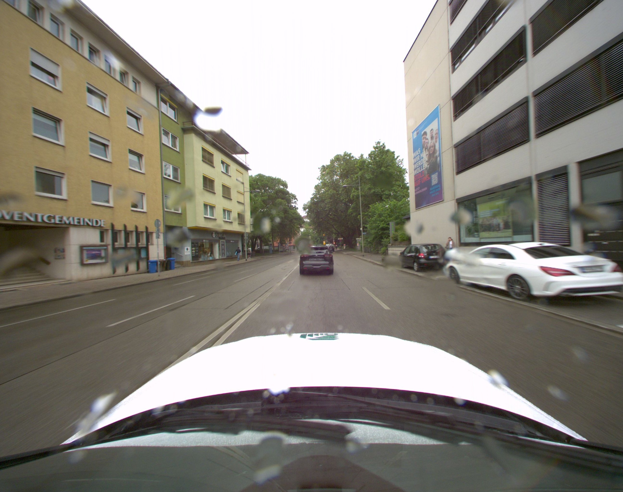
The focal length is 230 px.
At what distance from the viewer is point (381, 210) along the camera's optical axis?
106ft

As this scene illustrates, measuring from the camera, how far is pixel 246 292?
7.57 m

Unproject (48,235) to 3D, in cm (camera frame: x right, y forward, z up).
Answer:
(-1545, 1346, 50)

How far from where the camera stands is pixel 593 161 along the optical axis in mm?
8109

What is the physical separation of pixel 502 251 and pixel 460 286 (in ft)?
6.77

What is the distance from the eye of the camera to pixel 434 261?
11878 millimetres

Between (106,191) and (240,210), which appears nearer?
(106,191)

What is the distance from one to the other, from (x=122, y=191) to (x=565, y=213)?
24.1 metres

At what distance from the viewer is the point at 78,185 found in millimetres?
13358

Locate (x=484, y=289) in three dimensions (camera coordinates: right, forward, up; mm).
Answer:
(5286, 7311, -1378)

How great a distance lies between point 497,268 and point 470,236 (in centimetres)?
1044

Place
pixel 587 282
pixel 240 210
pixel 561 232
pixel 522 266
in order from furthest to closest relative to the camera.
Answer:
pixel 240 210, pixel 561 232, pixel 522 266, pixel 587 282

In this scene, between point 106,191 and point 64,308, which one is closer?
point 64,308

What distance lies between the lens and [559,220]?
9166 mm

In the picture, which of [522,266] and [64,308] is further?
[64,308]

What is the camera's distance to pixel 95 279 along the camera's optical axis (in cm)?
1373

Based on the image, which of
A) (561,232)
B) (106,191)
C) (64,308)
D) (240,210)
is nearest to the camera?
(64,308)

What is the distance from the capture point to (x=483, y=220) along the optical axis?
1326 centimetres

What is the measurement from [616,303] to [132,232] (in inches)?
903

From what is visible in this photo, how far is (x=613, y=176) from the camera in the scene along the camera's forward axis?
7.65 metres

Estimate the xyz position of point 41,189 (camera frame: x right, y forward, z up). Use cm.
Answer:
(-1407, 1195, 279)

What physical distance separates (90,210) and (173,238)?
7.89m

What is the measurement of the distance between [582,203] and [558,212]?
921 millimetres
